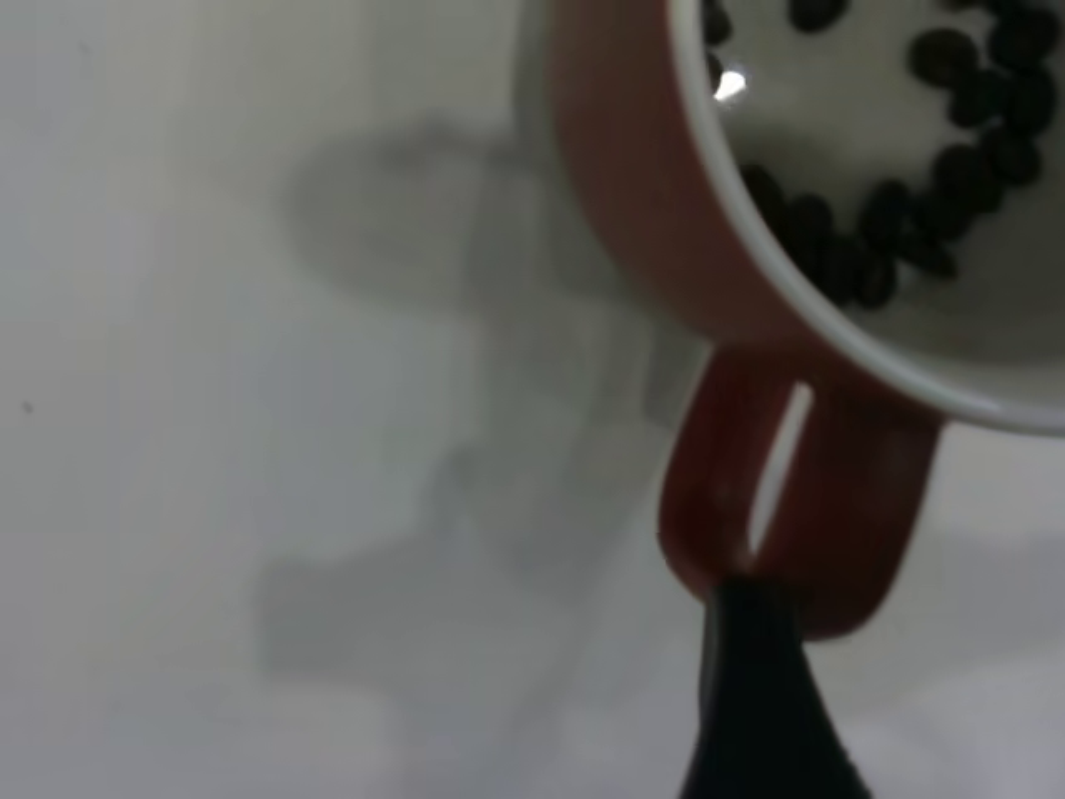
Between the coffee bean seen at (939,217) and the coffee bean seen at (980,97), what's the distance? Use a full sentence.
The coffee bean seen at (980,97) lies at a distance from the coffee bean seen at (939,217) of about 2.3 centimeters.

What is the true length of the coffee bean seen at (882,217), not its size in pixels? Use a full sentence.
Based on the photo, the length of the coffee bean seen at (882,217) is estimated at 1.3 centimeters.

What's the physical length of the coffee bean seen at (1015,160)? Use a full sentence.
In real life, the coffee bean seen at (1015,160) is about 1.2 centimeters long.

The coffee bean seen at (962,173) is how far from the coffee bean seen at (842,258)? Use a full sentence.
The coffee bean seen at (842,258) and the coffee bean seen at (962,173) sit about 2.7 centimeters from each other.

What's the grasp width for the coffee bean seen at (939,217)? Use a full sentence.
The coffee bean seen at (939,217) has a width of 1.0 centimeters.

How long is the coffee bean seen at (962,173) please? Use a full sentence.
In real life, the coffee bean seen at (962,173) is about 1.3 centimeters long.

